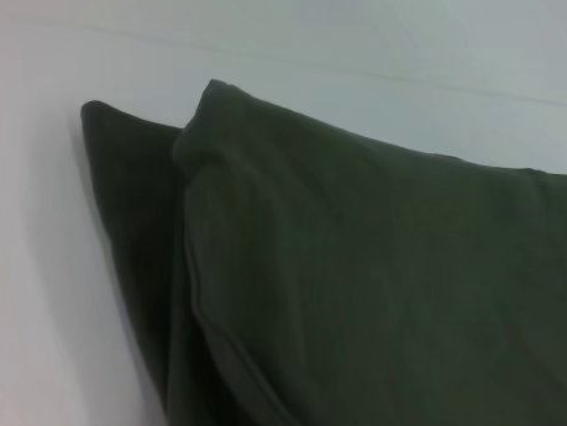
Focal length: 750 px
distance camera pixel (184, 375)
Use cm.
24 cm
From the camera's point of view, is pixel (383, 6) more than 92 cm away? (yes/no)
No
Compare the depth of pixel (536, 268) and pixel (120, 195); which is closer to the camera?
Pixel (120, 195)
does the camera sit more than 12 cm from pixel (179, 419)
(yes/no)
Yes
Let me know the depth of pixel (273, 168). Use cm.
32 cm
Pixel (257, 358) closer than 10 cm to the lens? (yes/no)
No
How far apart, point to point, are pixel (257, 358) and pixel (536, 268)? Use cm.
19 cm
